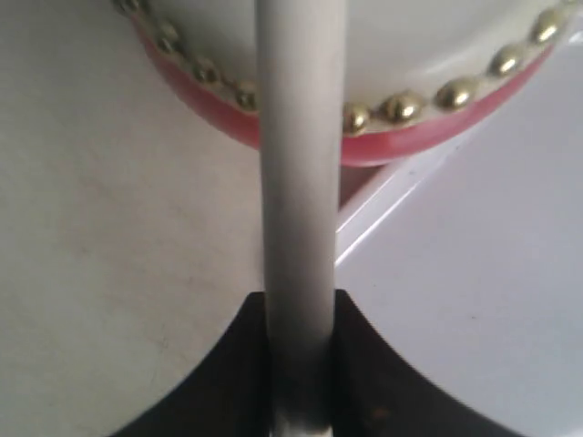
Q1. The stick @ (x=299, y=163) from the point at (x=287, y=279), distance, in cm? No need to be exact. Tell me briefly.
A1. About 2 cm, straight-line.

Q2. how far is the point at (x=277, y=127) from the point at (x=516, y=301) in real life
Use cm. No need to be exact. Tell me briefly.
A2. Approximately 18 cm.

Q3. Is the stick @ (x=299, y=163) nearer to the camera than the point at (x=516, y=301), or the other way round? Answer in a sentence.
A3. It's the stick @ (x=299, y=163).

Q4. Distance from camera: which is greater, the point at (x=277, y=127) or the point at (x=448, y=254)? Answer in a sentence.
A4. The point at (x=448, y=254) is further away.

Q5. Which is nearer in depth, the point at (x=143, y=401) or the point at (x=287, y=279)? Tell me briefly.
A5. The point at (x=287, y=279).

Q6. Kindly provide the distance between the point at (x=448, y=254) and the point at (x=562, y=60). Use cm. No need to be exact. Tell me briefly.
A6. Looks like 10 cm.

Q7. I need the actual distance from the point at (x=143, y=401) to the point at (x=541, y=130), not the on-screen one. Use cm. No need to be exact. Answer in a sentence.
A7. I'd say 22 cm.

